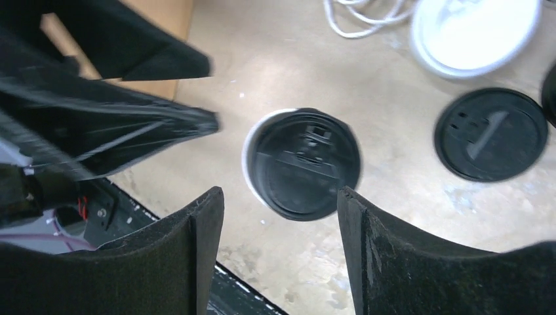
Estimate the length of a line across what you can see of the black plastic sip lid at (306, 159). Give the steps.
Actual span ≈ 8.5 cm
Edges: (268, 205), (339, 121)
Span in the image = √((339 - 268)² + (205 - 121)²) = 110 px
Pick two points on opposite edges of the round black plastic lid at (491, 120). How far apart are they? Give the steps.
Actual span ≈ 8.5 cm
Edges: (491, 88), (491, 181)
Span in the image = 181 - 88 = 93 px
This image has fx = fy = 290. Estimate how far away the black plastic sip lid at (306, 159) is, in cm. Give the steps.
Distance = focal length · actual span / span in the image = 290 · 8.5 / 110 = 22.4 cm
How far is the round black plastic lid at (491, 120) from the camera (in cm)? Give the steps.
Distance = focal length · actual span / span in the image = 290 · 8.5 / 93 = 26.5 cm
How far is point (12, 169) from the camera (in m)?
0.396
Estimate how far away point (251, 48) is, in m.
0.345
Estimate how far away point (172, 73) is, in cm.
19.6
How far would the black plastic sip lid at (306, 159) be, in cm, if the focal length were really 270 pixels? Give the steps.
Distance = focal length · actual span / span in the image = 270 · 8.5 / 110 = 20.9 cm
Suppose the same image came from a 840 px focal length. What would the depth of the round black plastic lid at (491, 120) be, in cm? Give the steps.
Distance = focal length · actual span / span in the image = 840 · 8.5 / 93 = 76.8 cm
